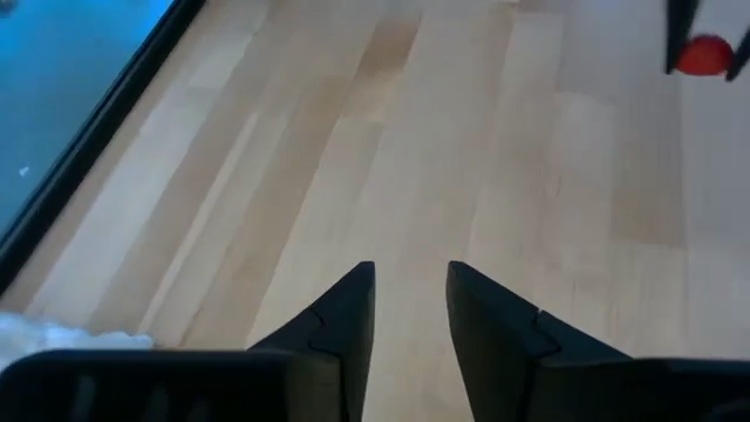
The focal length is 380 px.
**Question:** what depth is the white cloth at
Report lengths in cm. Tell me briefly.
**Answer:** Roughly 27.0 cm.

